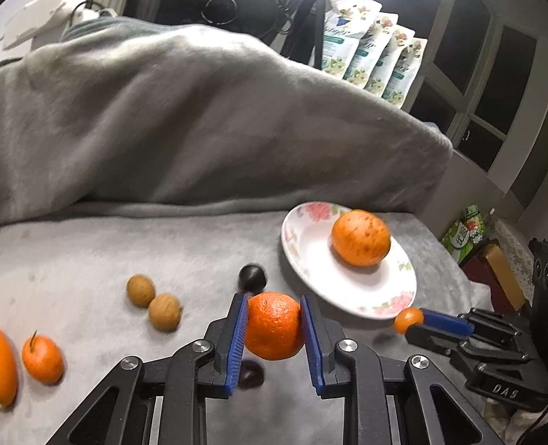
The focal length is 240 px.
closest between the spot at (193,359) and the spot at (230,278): The spot at (193,359)
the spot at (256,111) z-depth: 23.1cm
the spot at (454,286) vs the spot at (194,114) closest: The spot at (194,114)
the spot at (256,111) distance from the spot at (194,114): 6.4cm
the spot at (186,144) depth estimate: 23.6cm
